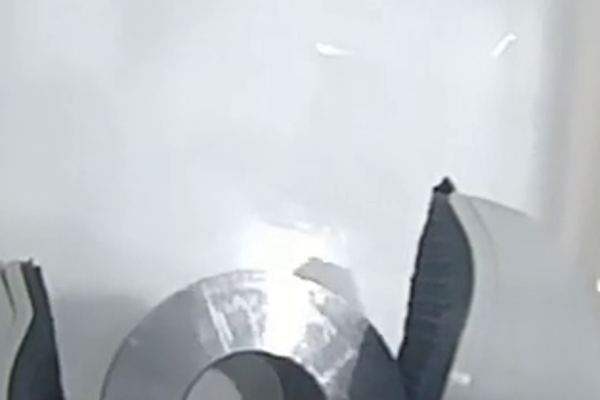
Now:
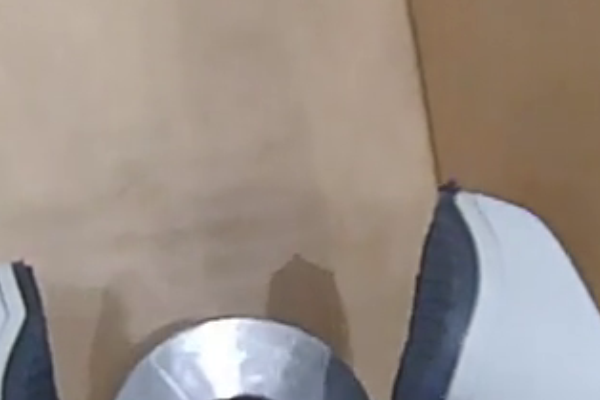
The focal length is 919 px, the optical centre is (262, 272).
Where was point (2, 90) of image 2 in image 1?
out of view
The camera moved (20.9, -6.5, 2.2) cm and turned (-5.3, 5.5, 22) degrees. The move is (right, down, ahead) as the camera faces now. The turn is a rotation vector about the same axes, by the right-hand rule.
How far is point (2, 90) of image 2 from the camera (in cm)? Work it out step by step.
In image 1: out of view, so can't triangulate
Depth ≈ 16.6 cm
